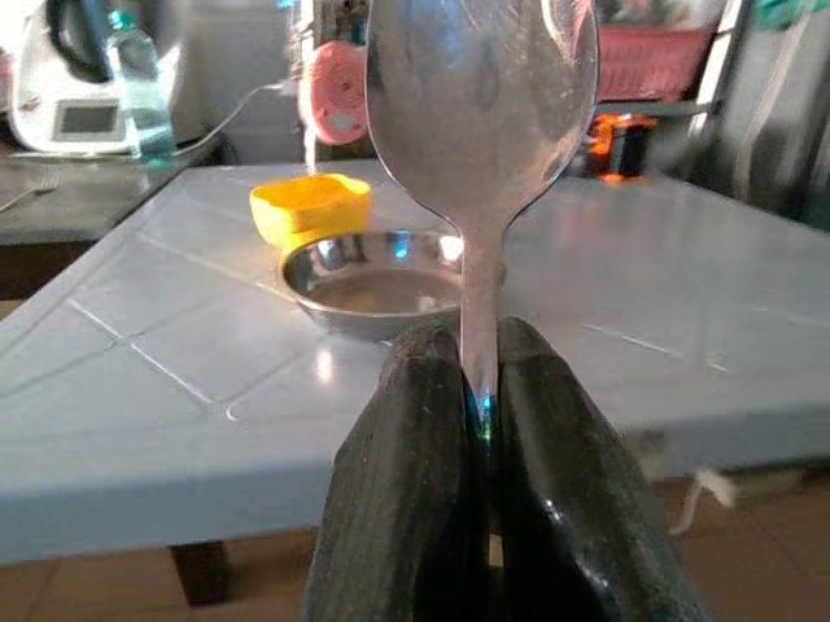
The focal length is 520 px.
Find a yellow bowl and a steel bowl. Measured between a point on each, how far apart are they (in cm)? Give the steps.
Yellow bowl: at (304, 210), depth ~ 40.9 cm
Steel bowl: at (370, 284), depth ~ 40.1 cm
Gap in the image plane ~ 7.8 cm
Depth gap = 40.9 - 40.1 = 0.8 cm
Total distance = sqrt(gap in the image plane**2 + depth gap**2) = sqrt(7.8**2 + 0.8**2) = 7.8 cm
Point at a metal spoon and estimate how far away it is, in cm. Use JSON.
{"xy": [483, 84], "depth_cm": 10.9}
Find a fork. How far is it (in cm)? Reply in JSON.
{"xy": [49, 180], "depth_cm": 79.0}
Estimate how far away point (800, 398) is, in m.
0.291
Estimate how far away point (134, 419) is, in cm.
27.0
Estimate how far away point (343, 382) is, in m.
0.301
